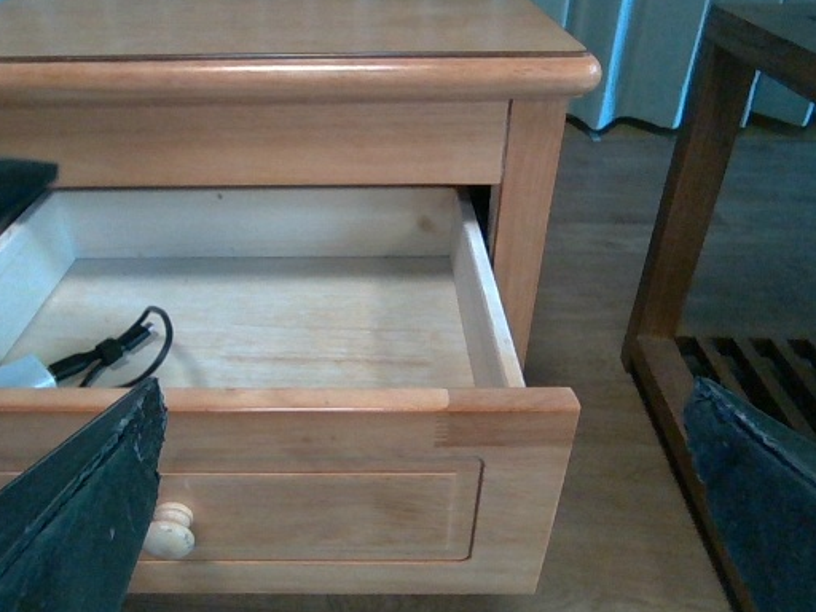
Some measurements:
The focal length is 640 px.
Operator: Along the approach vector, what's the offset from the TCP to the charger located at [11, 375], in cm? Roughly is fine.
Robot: Roughly 23 centimeters ahead of the tips.
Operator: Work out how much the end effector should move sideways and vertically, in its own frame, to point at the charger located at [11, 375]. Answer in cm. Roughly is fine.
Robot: It's 23 centimeters to the left and 20 centimeters down.
